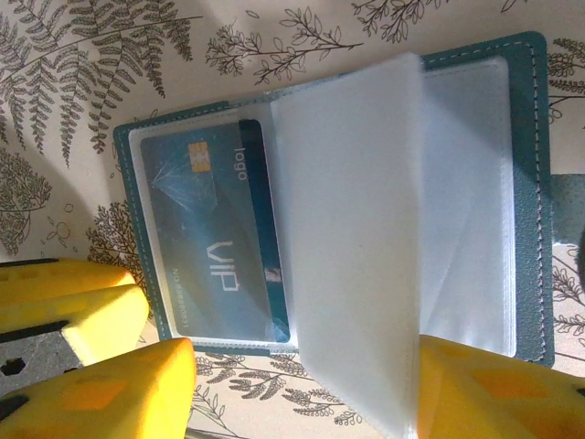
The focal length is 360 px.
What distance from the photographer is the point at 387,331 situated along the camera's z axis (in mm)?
103

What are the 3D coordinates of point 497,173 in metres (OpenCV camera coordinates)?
(0.060, -0.014, 0.105)

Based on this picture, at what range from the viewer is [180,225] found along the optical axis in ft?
0.473

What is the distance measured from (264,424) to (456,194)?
5.18 inches

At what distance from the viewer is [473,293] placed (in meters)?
0.113

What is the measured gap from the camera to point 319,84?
0.115 m

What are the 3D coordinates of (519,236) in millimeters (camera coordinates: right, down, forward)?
(68, 5, 107)

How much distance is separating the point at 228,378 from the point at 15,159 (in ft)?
0.518

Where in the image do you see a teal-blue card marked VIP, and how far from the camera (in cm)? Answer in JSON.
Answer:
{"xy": [215, 238], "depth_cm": 14.0}

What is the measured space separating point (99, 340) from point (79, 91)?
11.2 cm

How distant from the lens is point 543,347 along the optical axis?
0.113 meters

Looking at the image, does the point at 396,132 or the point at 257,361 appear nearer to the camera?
the point at 396,132

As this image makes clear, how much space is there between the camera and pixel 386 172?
10.1cm

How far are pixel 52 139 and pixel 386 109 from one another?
163 mm

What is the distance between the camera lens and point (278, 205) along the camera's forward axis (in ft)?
0.424

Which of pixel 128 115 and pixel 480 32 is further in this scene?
pixel 128 115

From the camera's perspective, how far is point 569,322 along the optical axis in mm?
113

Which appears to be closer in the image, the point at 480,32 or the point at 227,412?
the point at 480,32
